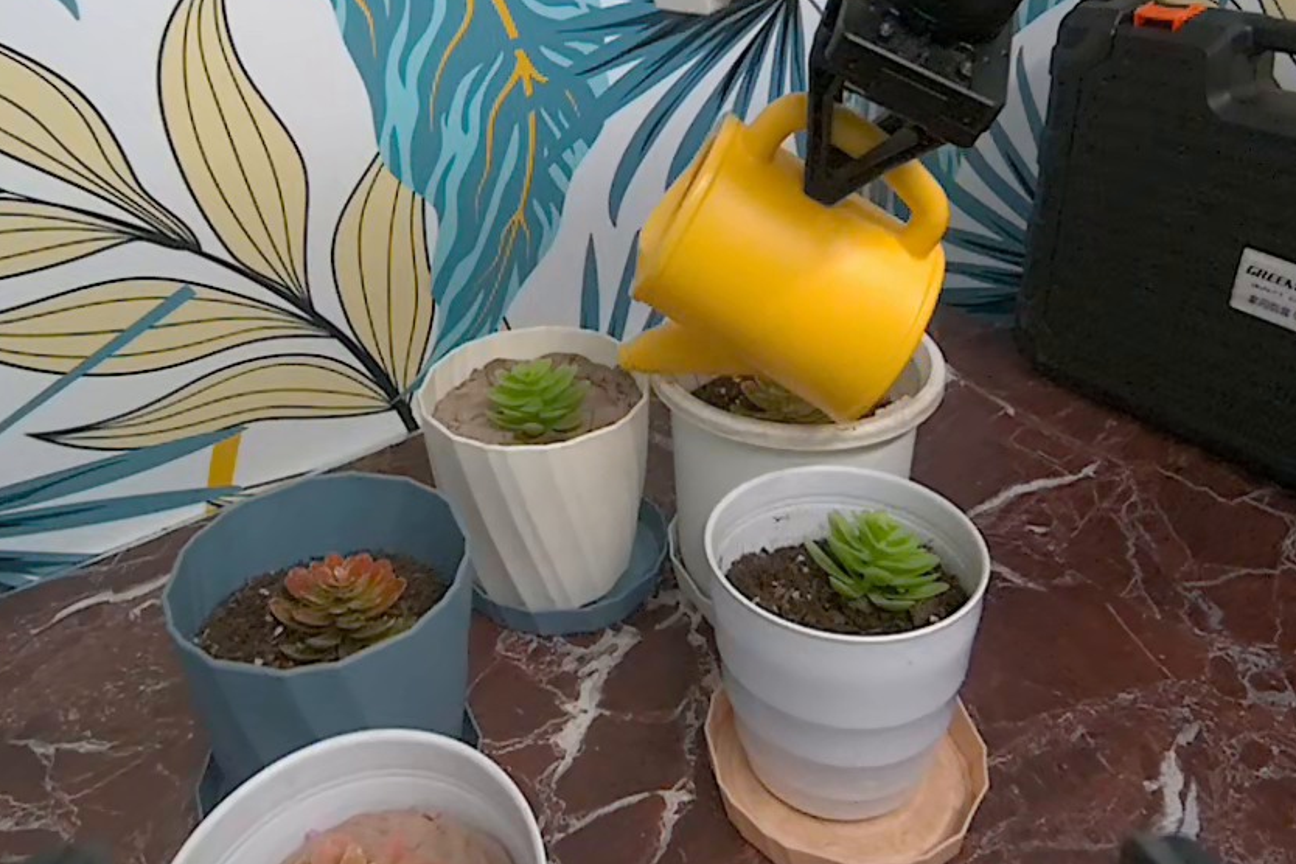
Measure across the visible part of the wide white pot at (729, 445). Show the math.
True span: about 13.2 cm
Edges: (674, 475), (914, 438)
Apparent span = sqrt((914 - 674)^2 + (475 - 438)^2) = 243 px
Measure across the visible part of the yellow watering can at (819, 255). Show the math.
True span: about 13.1 cm
Edges: (652, 217), (941, 284)
Apparent span = sqrt((941 - 652)^2 + (284 - 217)^2) = 297 px
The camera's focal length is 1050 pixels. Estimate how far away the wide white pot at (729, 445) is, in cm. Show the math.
Distance from the camera = focal length * true span / apparent span = 1050 * 13.2 / 243 = 57.0 cm
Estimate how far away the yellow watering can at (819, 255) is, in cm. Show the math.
Distance from the camera = focal length * true span / apparent span = 1050 * 13.1 / 297 = 46.3 cm
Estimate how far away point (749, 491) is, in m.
0.54
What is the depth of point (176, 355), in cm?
71.4
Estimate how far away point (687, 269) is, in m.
0.46
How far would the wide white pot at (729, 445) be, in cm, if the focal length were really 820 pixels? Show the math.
Distance from the camera = focal length * true span / apparent span = 820 * 13.2 / 243 = 44.5 cm
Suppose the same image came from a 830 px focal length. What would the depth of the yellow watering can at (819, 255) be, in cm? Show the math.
Distance from the camera = focal length * true span / apparent span = 830 * 13.1 / 297 = 36.6 cm
